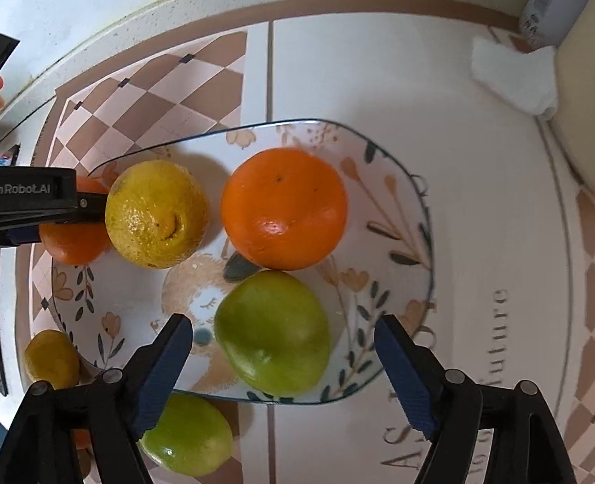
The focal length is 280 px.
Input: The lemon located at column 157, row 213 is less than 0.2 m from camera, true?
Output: Yes.
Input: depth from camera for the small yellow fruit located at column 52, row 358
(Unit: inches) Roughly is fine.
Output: 6 in.
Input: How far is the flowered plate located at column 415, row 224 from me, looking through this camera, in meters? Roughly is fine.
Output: 0.14 m.
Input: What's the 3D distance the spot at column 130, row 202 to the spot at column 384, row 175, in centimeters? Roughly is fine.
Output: 13 cm.
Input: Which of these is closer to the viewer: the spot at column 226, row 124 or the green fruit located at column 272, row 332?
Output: The green fruit located at column 272, row 332.
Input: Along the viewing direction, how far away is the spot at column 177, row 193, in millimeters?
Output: 131 mm.
